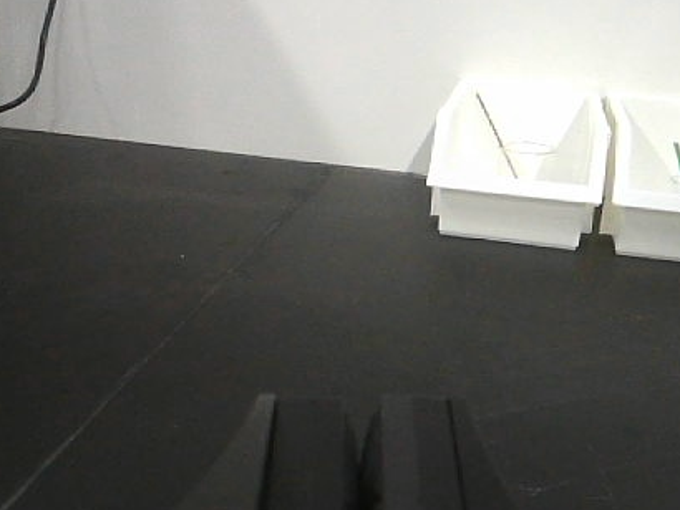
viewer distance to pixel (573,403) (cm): 49.8
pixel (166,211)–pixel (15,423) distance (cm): 36.1
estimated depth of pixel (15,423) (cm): 45.1
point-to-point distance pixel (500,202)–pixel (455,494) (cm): 66.6
